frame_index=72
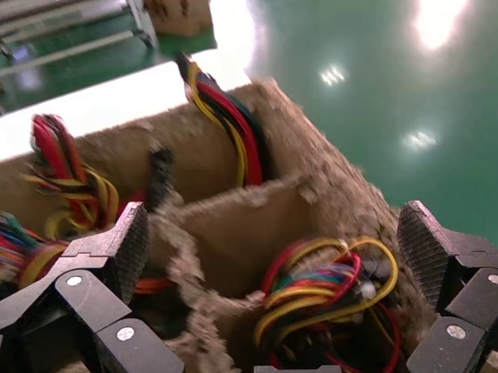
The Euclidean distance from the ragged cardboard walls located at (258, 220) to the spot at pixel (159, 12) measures 280 cm.
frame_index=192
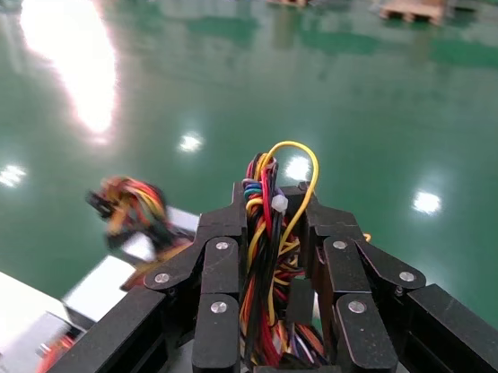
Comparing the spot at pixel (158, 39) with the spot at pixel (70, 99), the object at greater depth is the spot at pixel (158, 39).
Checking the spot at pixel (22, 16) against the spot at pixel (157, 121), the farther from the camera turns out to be the spot at pixel (22, 16).
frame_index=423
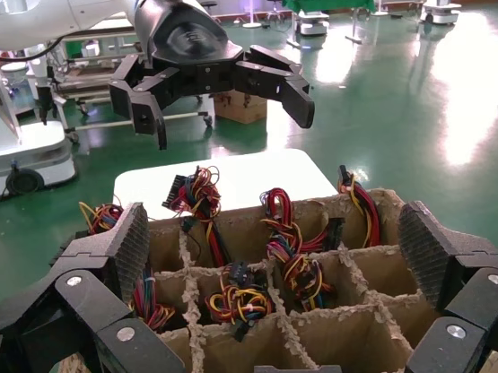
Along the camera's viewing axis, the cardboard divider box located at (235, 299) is 38 cm out.
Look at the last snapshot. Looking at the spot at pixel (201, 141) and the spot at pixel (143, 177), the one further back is the spot at pixel (201, 141).
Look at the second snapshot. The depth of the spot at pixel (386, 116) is 312 cm.
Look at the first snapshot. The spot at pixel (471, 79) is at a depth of 197 cm.
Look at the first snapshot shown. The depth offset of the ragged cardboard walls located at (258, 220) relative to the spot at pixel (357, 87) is -180 cm.
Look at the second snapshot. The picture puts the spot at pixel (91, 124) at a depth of 274 cm.
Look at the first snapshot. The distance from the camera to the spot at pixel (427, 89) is 196 cm.
